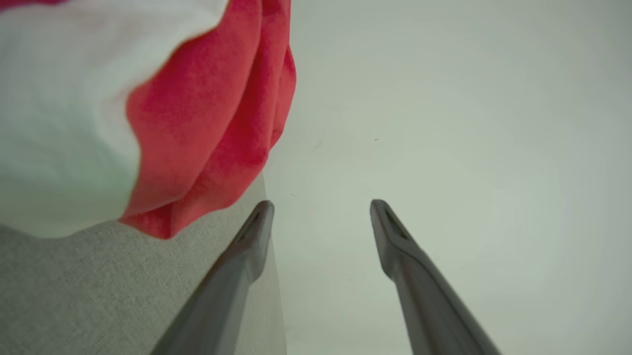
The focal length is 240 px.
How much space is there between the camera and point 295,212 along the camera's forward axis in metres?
0.77

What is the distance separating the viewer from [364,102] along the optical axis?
0.59 metres

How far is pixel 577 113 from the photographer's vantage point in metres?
0.55

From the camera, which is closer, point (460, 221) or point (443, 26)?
point (443, 26)

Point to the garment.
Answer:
(197,127)

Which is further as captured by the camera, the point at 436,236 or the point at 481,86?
the point at 436,236

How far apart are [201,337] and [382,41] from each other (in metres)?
0.60

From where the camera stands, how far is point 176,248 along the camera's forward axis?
17.2 cm

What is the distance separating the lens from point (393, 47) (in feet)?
1.74

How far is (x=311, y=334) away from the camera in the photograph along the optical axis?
3.611ft

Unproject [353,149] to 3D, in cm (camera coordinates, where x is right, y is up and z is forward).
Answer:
(10.1, 6.4, 65.3)

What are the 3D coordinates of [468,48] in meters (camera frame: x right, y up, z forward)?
(0.329, 0.272, 0.514)

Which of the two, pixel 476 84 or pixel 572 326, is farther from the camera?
pixel 572 326

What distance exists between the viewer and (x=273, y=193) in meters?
0.74

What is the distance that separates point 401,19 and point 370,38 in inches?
2.78

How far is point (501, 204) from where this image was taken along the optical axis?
2.267ft

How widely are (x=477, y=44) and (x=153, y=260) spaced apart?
0.66 metres

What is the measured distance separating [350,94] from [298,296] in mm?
800
